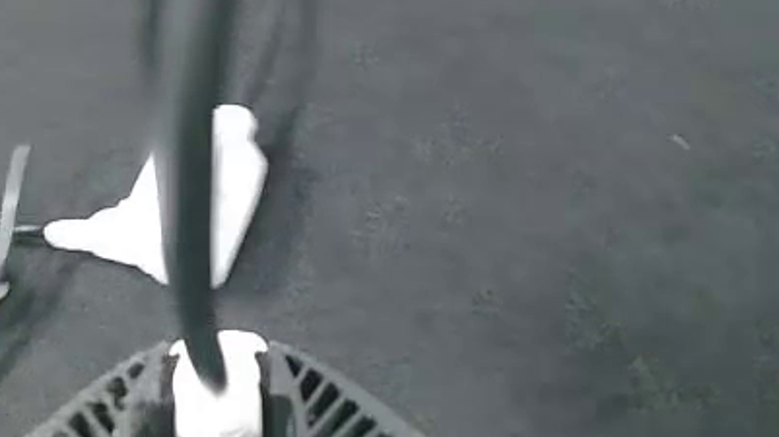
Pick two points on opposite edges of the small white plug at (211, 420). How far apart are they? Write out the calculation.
Real size ≈ 1.2 cm
Edge pixels: (175, 420), (261, 420)
Size in pixels = 261 − 175 = 86 px
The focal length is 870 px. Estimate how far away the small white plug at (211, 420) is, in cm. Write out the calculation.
Depth = focal length × real size ÷ size in pixels = 870 × 1.2 ÷ 86 = 12.1 cm
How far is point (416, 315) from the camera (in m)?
0.225
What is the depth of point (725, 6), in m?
0.247
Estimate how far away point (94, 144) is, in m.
0.296
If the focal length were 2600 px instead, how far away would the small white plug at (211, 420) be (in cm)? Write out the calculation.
Depth = focal length × real size ÷ size in pixels = 2600 × 1.2 ÷ 86 = 36.3 cm
